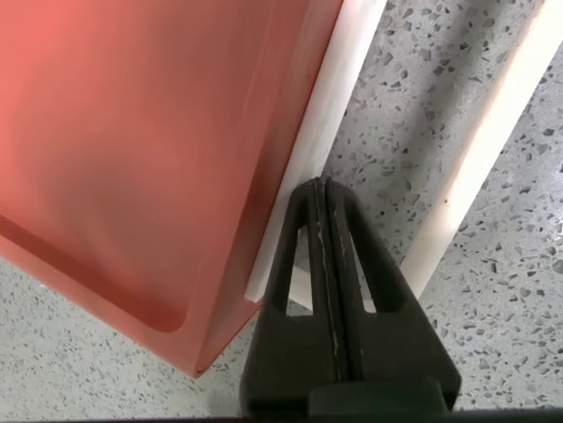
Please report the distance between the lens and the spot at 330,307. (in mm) Roughly 75 mm.
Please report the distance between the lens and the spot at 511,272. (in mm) Roughly 150 mm.
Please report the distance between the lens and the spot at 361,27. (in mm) Roughly 105 mm.
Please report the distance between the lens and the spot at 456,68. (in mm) Roughly 139 mm.
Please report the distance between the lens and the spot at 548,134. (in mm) Roughly 134 mm.
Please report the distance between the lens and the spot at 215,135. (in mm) Roughly 103 mm.
